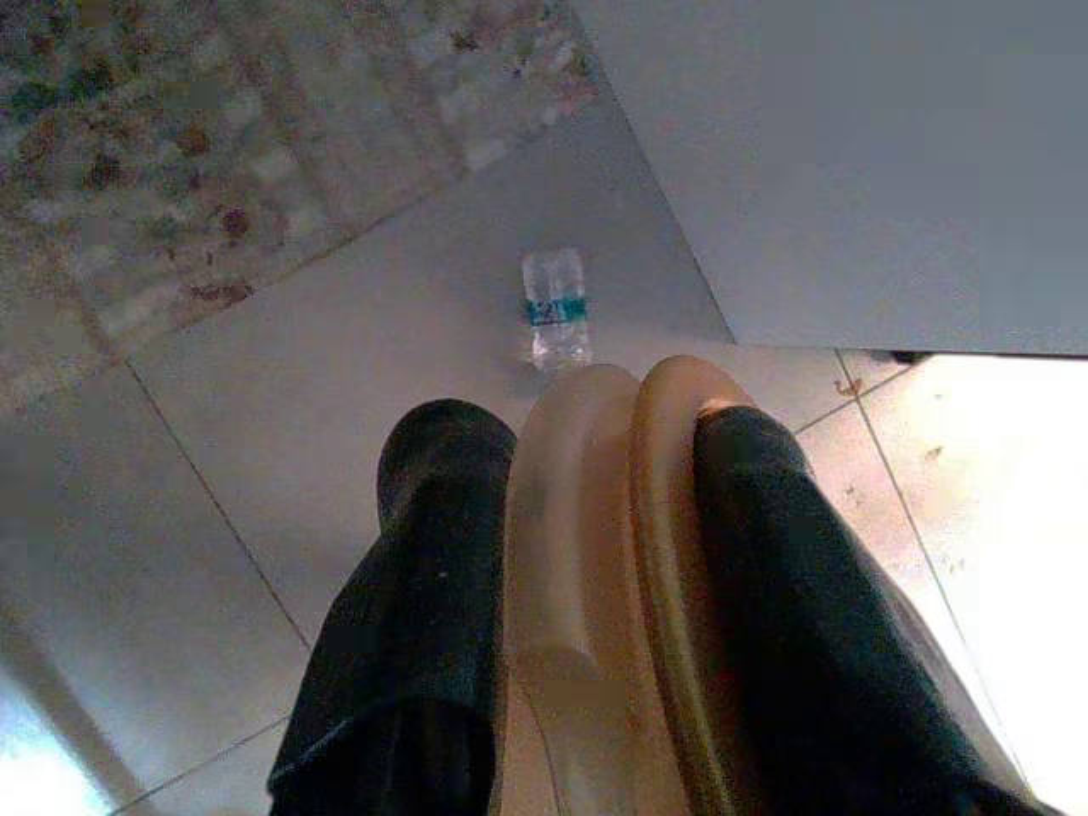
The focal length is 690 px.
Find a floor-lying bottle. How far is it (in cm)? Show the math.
Position in the image: (558, 308)
Edges: (524, 313), (587, 307)
Span in the image = √((587 - 524)² + (313 - 307)²) = 63 px
Real span ≈ 5.8 cm
Distance from the camera = focal length · real span / span in the image = 690 · 5.8 / 63 = 63.5 cm
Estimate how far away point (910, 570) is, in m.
0.756
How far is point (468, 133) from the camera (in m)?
0.638
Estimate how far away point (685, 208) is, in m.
0.633
